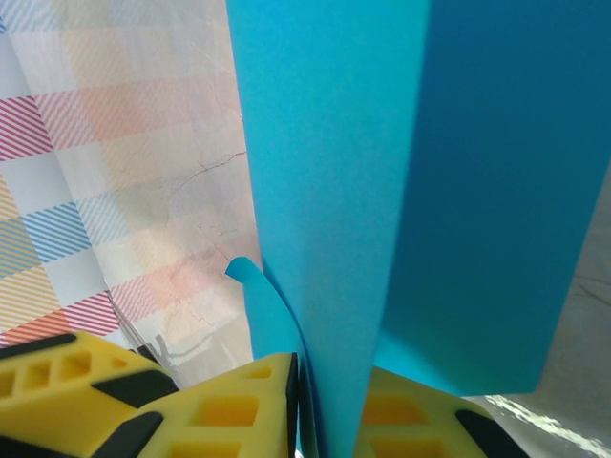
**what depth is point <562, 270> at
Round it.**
The depth is 6 centimeters.

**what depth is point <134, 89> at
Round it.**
The depth is 19 centimeters.

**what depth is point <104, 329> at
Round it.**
The depth is 70 centimeters.

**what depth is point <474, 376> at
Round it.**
The depth is 8 centimeters.

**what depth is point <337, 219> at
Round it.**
The depth is 6 centimeters.

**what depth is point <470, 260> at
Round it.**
The depth is 7 centimeters.

